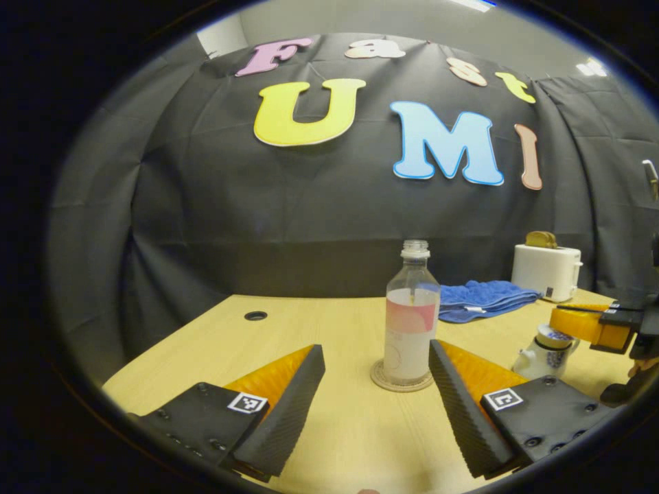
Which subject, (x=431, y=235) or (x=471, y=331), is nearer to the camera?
(x=471, y=331)

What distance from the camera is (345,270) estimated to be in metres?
0.59

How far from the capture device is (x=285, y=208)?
1.932 feet

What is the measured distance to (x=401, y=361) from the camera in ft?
0.71

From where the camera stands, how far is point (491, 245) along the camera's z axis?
0.56 m

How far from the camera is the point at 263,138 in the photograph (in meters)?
0.58

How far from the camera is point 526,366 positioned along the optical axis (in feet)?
0.48

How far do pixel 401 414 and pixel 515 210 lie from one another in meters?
0.76

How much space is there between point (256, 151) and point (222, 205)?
0.676 feet

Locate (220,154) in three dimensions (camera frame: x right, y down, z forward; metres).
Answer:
(-0.368, -0.334, 0.592)

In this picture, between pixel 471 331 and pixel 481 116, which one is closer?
pixel 471 331

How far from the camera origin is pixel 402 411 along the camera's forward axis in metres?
0.17

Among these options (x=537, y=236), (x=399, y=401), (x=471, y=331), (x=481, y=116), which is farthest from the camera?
(x=481, y=116)

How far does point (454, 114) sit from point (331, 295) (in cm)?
79.2

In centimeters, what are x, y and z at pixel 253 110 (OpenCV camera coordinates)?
(-28.7, -52.2, 58.1)

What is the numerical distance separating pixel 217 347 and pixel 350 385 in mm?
255

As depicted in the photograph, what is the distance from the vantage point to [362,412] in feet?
0.59

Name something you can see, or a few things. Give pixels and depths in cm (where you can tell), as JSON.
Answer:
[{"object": "clear water bottle", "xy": [412, 315]}, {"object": "white teapot", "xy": [538, 358], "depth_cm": 13.7}, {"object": "round coaster", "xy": [401, 386], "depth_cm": 21.7}]
